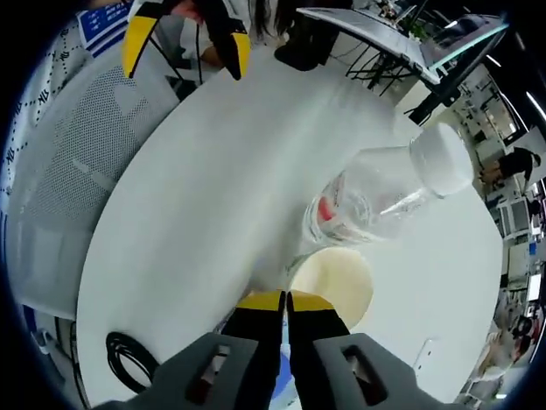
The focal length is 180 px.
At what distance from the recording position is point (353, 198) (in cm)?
10.1

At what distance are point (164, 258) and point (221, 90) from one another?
268 mm

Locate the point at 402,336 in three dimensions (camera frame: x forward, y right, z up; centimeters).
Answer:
(17.6, 19.6, -20.4)

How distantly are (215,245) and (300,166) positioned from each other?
141mm

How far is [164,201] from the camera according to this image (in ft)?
0.651

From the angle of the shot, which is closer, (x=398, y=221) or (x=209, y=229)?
(x=398, y=221)

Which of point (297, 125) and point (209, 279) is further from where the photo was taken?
point (297, 125)

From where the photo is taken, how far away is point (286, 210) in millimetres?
213

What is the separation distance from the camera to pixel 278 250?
199 mm

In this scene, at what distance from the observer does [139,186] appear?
199 mm

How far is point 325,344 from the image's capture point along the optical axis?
51mm

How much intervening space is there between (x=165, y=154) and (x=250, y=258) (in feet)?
0.584

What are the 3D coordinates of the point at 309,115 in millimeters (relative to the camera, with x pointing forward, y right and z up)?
(263, 55, 142)

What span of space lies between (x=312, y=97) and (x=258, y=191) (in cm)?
20.1

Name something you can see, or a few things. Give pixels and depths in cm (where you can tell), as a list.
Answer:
- water bottle [381, 199]
- paper cup [332, 282]: 11.7 cm

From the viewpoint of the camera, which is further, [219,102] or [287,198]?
[219,102]

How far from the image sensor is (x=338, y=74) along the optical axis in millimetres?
322

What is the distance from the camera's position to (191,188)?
20.7cm
